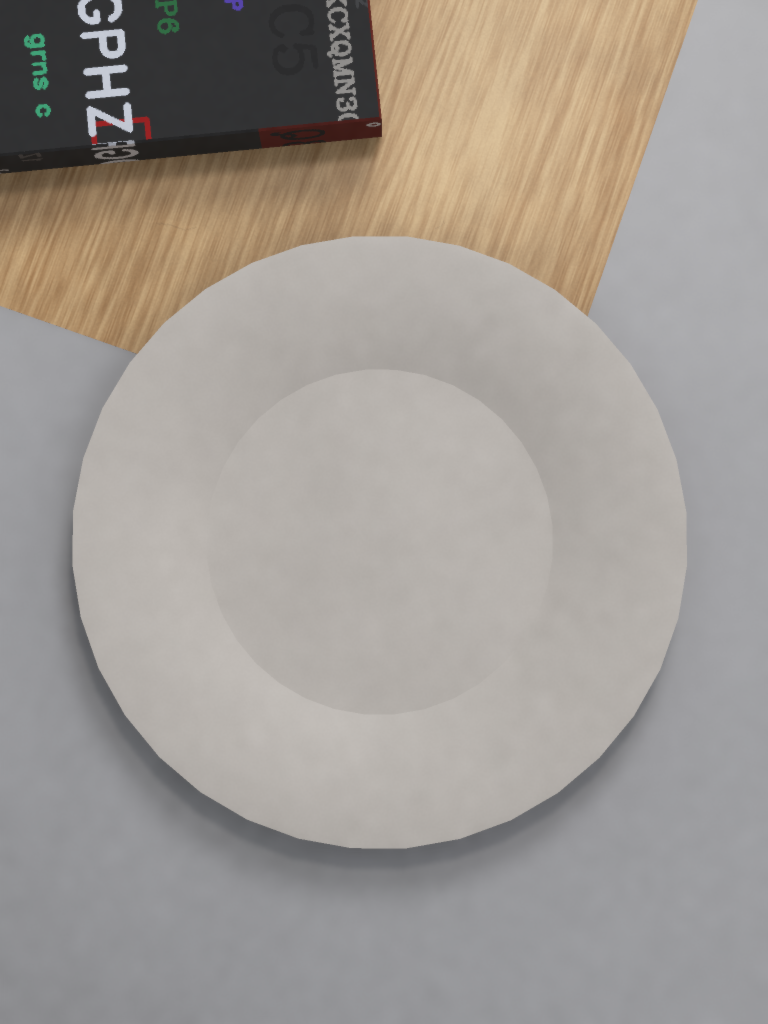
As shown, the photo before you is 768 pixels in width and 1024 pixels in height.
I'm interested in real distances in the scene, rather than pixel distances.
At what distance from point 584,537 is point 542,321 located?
75 mm

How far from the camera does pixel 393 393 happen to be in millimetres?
754

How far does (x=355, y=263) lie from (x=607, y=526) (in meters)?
0.12

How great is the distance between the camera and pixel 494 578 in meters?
0.75

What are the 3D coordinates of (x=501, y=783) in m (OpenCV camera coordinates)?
(0.039, 0.091, 0.732)

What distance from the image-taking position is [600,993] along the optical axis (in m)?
0.74

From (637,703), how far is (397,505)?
10.6 centimetres

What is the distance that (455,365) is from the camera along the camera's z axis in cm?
75.2

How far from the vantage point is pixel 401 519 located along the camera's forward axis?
0.75 m

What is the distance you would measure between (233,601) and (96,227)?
0.458 ft

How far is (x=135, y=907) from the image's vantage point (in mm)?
741

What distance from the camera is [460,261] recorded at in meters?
0.75

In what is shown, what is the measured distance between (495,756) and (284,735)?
0.07 m

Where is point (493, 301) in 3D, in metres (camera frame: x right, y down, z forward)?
(0.037, -0.072, 0.748)

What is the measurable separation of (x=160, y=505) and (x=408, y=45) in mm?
185

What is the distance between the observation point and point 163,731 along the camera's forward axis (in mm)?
732

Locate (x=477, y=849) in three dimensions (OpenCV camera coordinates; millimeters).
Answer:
(32, 115, 743)

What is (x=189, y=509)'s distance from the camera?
74.7 cm
